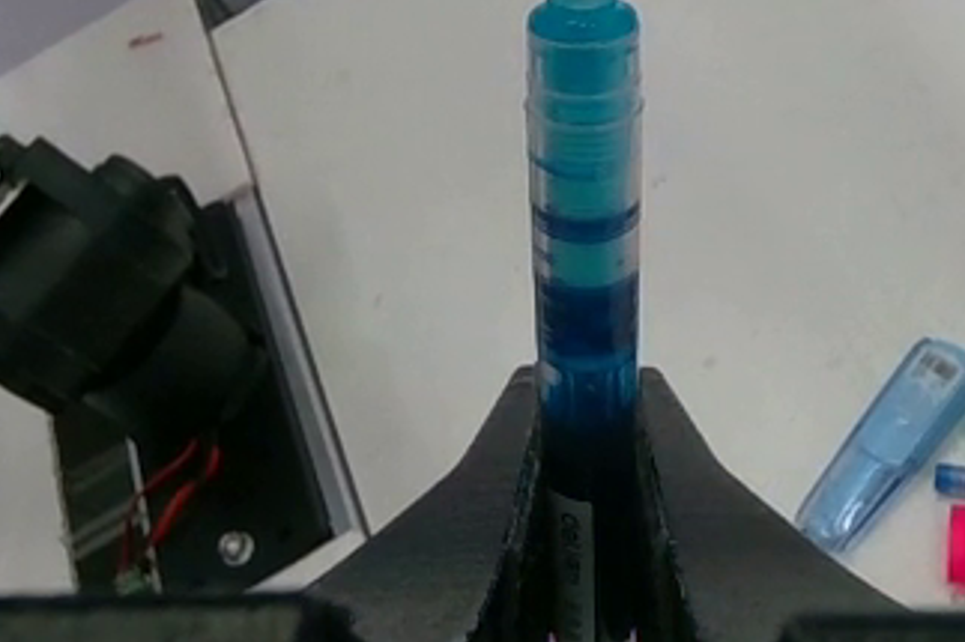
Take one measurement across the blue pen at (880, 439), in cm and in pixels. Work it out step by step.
Real span ~ 2.4 cm
Edges: (858, 423), (918, 468)
Span in the image = sqrt((918 - 858)**2 + (468 - 423)**2) = 75 px
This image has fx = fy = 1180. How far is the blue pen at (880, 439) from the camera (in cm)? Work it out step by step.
Depth = focal length * real span / span in the image = 1180 * 2.4 / 75 = 37.8 cm
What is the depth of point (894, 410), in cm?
39.9
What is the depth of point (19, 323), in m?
0.394
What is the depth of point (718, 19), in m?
0.544
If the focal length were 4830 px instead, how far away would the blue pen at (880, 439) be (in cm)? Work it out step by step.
Depth = focal length * real span / span in the image = 4830 * 2.4 / 75 = 154.6 cm
